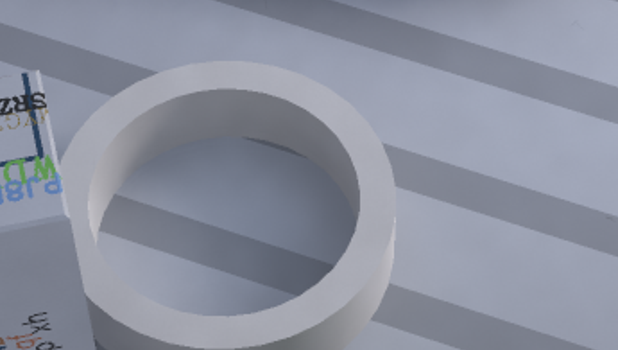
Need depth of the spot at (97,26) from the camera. Approximately 64.1 cm.
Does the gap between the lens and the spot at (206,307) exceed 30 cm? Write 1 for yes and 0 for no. 1
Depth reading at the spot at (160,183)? Approximately 60.8 cm.
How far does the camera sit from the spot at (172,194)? Approximately 60.6 cm.
